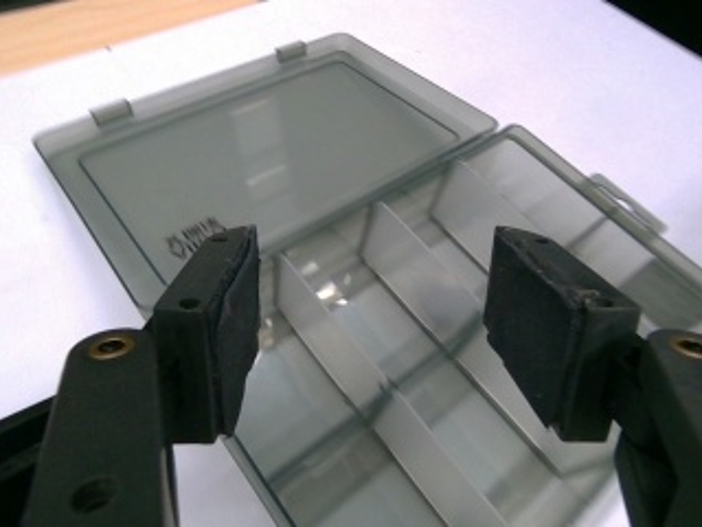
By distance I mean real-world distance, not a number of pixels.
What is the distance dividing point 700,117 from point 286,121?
304mm

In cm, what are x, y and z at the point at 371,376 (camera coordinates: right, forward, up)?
(0.7, 16.2, -3.8)

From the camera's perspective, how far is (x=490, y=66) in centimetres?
34.1

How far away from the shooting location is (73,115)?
25.8cm

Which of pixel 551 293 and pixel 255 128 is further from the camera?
pixel 255 128

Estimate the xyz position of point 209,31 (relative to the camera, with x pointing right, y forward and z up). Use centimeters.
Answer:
(-9.5, 31.6, 15.5)

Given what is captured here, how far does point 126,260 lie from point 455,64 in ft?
0.833

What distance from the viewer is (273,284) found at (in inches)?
7.78

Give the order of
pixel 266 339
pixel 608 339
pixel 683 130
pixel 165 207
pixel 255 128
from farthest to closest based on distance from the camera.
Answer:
1. pixel 683 130
2. pixel 255 128
3. pixel 165 207
4. pixel 266 339
5. pixel 608 339

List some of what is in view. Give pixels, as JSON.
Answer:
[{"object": "clear lid", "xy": [264, 165]}]

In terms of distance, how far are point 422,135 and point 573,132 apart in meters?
0.107

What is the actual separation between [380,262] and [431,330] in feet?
0.125

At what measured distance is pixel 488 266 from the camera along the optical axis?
0.774ft

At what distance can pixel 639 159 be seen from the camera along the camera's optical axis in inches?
12.22

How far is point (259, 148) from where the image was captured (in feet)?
0.857

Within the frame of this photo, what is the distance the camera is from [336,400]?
19.2 centimetres

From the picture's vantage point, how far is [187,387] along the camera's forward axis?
76 millimetres

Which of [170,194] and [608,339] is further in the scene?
[170,194]
